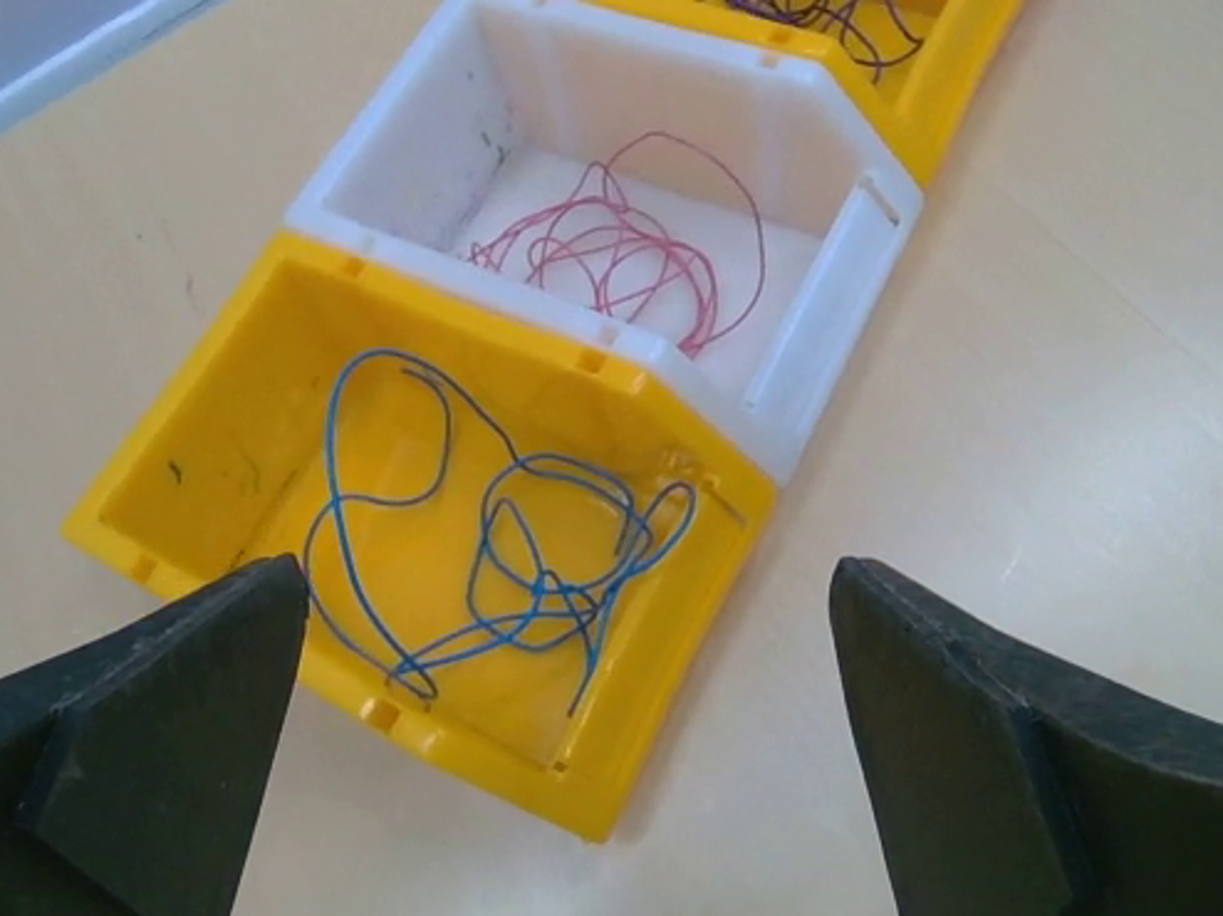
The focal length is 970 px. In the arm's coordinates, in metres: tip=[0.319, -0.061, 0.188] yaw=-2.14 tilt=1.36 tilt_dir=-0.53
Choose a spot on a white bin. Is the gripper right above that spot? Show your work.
White bin: at (523, 85)
Where the gripper would land: (695, 764)
Error right in the picture ≈ -0.048 m
Error up in the picture ≈ 0.247 m
Picture right, in the arm's axes = (cos(yaw), sin(yaw)) = (cos(-2.14), sin(-2.14)) = (-0.539, -0.842)
Picture up, in the arm's axes = (-sin(yaw), cos(yaw)) = (0.842, -0.539)
Move = error right · picture right + error up · picture up = -0.048 · (-0.539, -0.842) + 0.247 · (0.842, -0.539) = (0.234, -0.093) m
Target = tip + move = (0.319, -0.061) + (0.234, -0.093) = (0.553, -0.154) m
Length of the move = √(0.234² + (-0.093)²) = 0.252 m
Lined up (within 0.02 m)? 0.252 ≥ 0.02, so no
